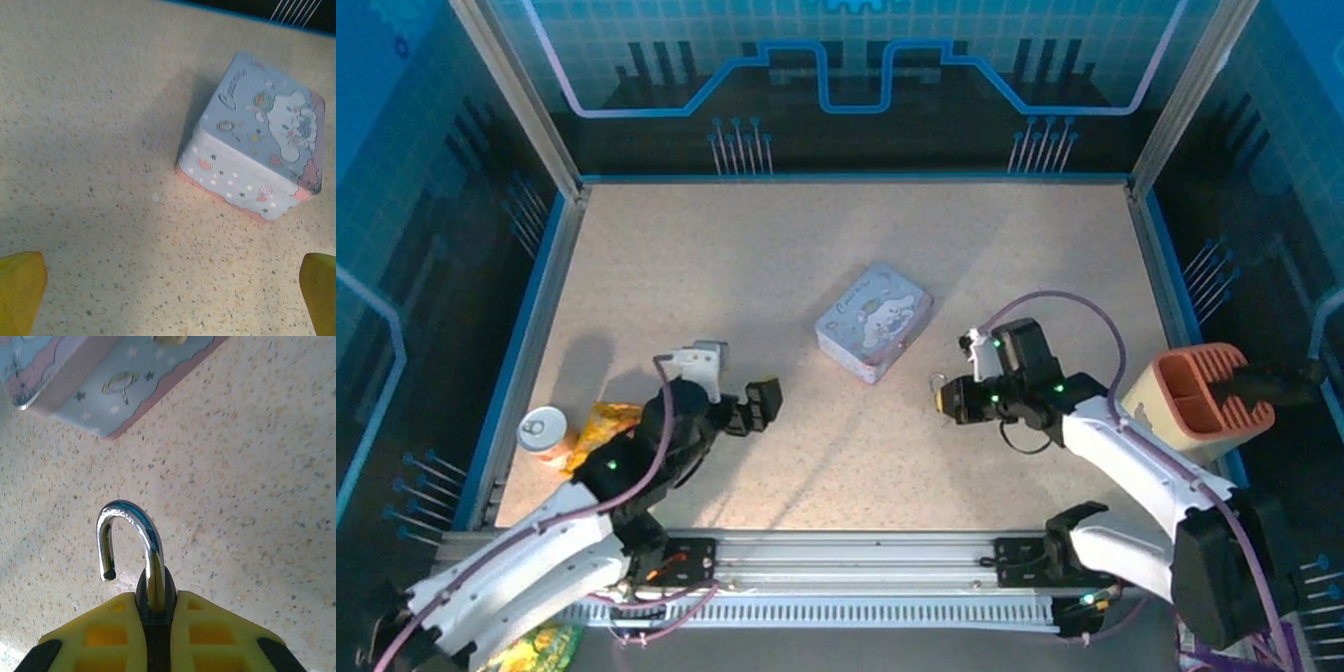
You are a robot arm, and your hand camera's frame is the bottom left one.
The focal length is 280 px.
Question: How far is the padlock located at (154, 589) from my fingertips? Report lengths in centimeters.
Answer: 1.7 cm

